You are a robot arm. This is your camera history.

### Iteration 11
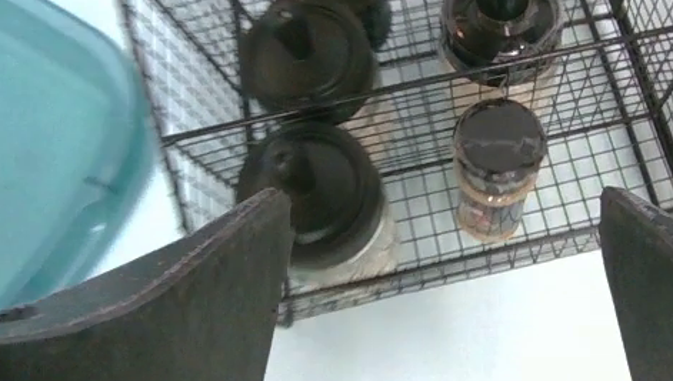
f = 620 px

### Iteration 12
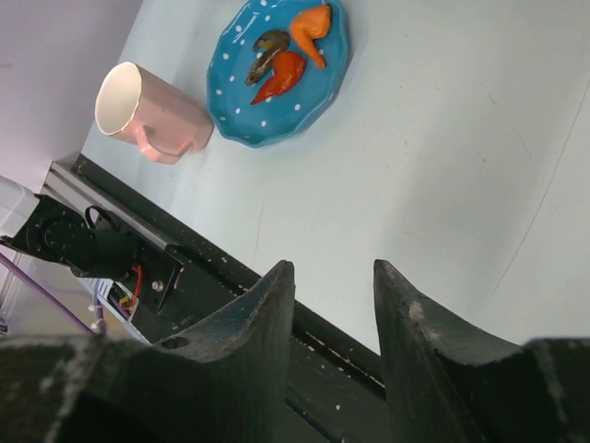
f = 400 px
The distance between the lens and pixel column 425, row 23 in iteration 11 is 17.2 in.
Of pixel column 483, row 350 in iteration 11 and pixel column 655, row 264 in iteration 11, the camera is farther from pixel column 483, row 350 in iteration 11.
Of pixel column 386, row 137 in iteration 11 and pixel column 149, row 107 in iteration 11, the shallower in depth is pixel column 149, row 107 in iteration 11.
